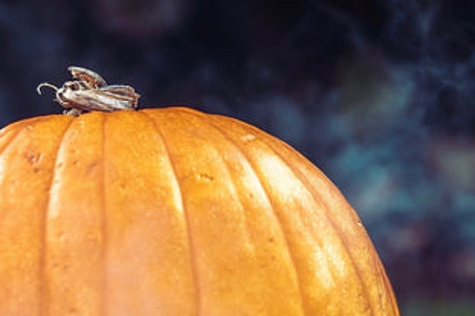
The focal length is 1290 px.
[request] Length of the pumpkin stem at (90, 93) (longest side)?
a: 5cm
b: 8cm
c: 3cm
d: 2cm
[reply] a
